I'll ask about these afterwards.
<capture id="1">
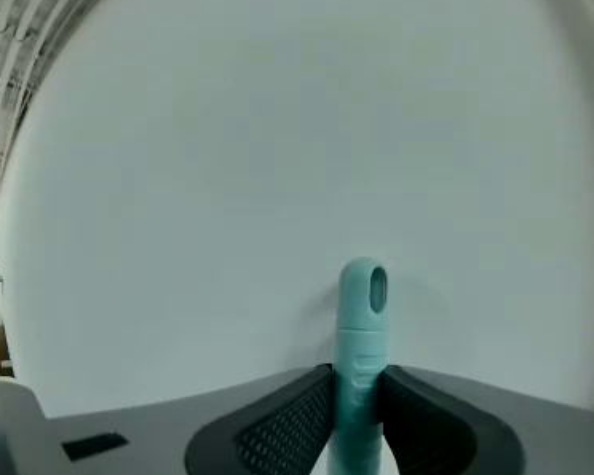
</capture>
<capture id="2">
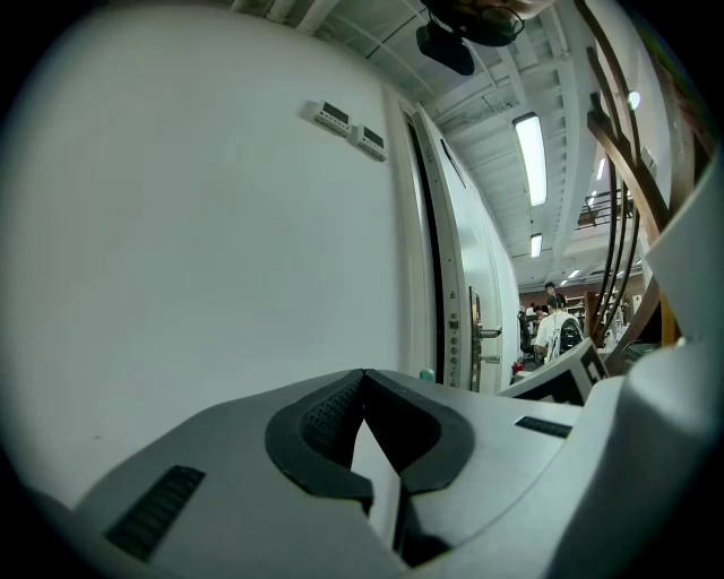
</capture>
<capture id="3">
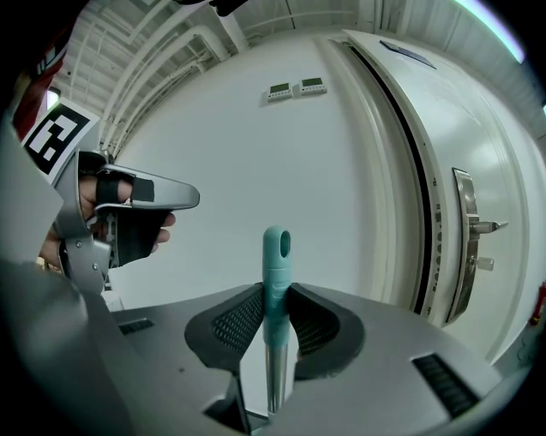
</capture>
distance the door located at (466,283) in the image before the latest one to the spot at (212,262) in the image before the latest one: 521 millimetres.
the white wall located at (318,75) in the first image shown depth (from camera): 141 millimetres.
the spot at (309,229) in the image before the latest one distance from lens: 235 millimetres.
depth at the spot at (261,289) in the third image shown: 96 millimetres.
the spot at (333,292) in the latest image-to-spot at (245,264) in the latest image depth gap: 246 millimetres.
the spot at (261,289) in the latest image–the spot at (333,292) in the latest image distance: 55 millimetres.
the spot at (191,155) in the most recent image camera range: 448 millimetres.
